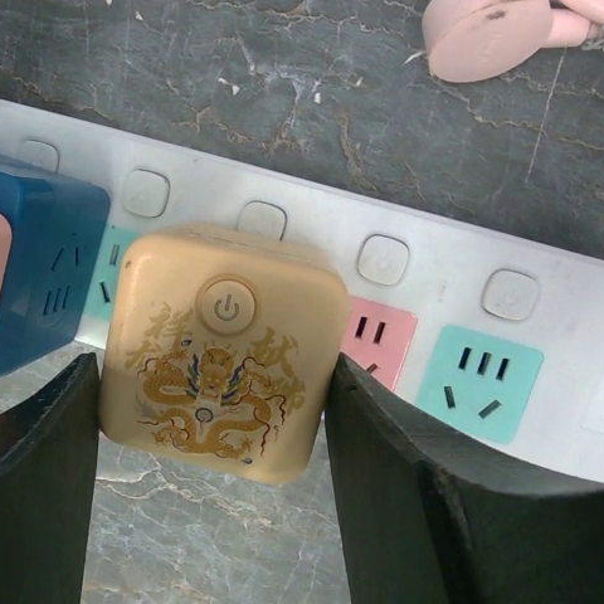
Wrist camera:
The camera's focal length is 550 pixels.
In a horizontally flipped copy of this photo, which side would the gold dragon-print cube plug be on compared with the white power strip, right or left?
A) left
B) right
B
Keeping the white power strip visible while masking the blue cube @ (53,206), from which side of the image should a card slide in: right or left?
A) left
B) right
A
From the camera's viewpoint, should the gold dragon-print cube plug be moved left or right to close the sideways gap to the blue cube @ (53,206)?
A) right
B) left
B
